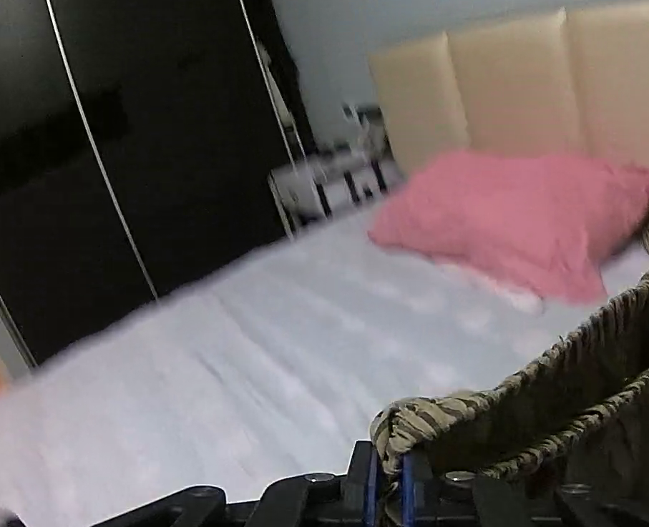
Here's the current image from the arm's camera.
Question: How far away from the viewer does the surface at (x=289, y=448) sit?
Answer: 2.6 feet

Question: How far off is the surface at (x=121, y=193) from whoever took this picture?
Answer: 7.5 feet

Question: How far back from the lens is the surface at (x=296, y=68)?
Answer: 8.5 feet

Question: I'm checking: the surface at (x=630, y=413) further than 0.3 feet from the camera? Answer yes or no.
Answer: yes

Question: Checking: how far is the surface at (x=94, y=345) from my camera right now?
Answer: 4.9 feet

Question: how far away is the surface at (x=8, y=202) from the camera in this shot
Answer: 6.7 feet

